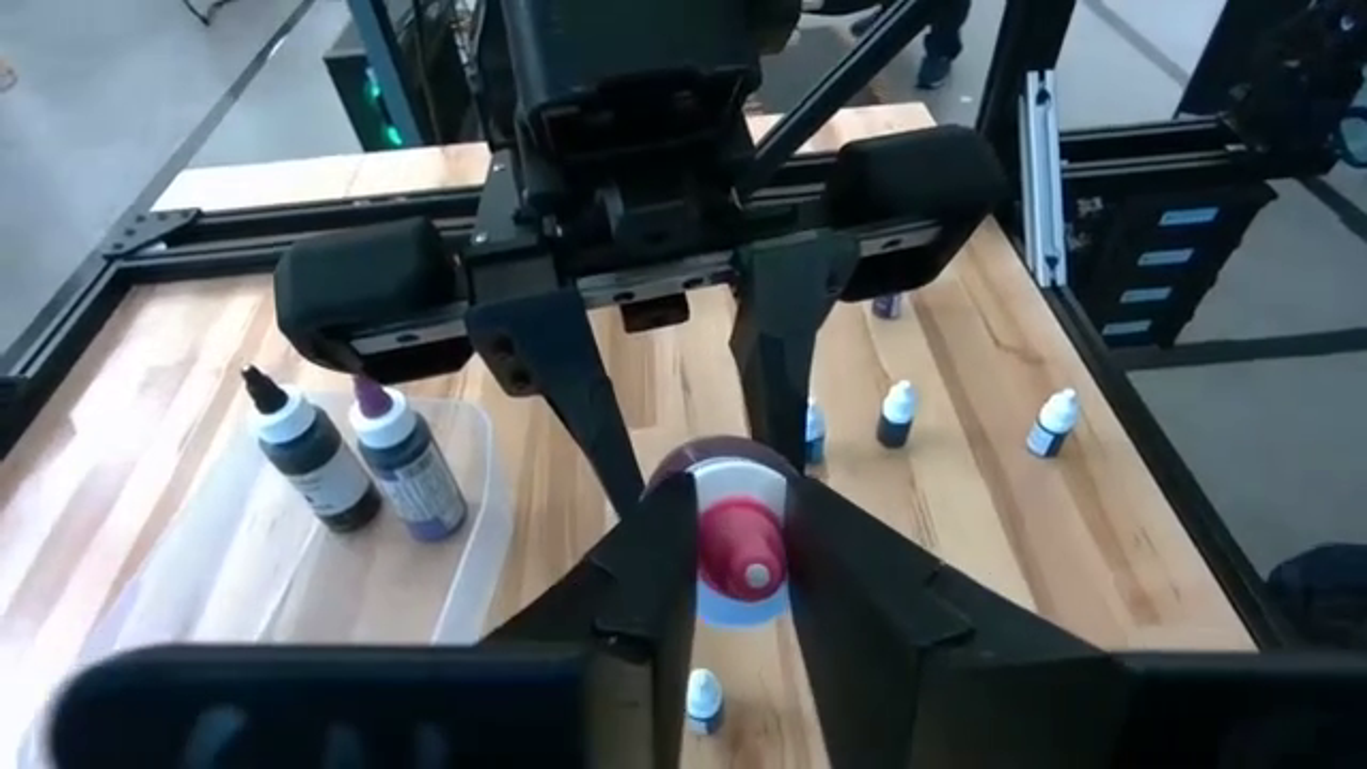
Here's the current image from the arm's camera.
Q1. If this photo were flipped top-to-bottom, which side of the white cap near <705, 686> would the bottle near <302, 445> be on: left or right?
A1. left

Q2. Listing them right to left as the camera sees them, which should I name first, the white cap near <705, 686> or the bottle near <302, 445>?
A2. the white cap

